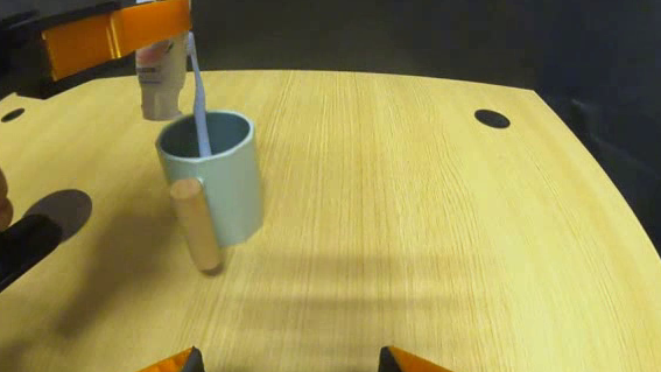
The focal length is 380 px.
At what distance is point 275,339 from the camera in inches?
9.56

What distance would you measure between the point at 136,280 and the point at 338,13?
19.15 inches

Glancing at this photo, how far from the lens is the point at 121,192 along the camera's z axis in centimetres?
35.1

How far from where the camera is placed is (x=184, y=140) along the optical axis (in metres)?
0.288

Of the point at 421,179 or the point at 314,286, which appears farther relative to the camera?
the point at 421,179

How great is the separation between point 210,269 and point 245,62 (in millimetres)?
433

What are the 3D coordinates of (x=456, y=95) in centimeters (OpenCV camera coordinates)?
(19.9, -16.0, 54.6)

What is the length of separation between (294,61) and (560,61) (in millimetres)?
463

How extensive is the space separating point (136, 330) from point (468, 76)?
0.612 meters

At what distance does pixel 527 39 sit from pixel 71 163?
705 millimetres

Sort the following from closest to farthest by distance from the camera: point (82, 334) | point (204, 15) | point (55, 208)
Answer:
point (82, 334) < point (55, 208) < point (204, 15)

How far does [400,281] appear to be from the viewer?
0.288 m

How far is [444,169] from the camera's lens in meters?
0.403

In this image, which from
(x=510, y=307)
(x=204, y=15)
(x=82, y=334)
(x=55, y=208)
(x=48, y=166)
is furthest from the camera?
(x=204, y=15)

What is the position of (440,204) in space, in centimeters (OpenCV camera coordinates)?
(10.9, 2.0, 35.9)

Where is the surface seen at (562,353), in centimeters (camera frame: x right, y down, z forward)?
(19.5, 14.9, 23.2)

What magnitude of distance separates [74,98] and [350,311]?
60.8cm

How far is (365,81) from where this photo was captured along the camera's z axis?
568 mm

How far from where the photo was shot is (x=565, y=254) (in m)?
0.312

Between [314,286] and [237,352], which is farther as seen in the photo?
[314,286]

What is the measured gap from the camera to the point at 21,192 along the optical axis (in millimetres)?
341

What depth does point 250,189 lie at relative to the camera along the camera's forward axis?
0.955 ft

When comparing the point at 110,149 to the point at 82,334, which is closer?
the point at 82,334
